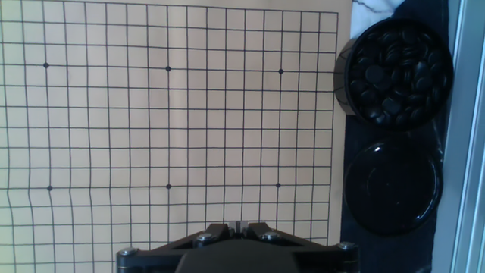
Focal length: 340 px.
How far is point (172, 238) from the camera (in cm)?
42.3
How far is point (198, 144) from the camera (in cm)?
41.4
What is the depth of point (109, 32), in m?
0.389
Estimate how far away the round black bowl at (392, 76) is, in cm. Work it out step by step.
Actual span ≈ 13.2 cm
Edges: (343, 49), (447, 97)
Span in pixels = √((447 − 343)² + (97 − 49)²) = 115 px
Depth = focal length × actual span / span in pixels = 340 × 13.2 / 115 = 39.0 cm
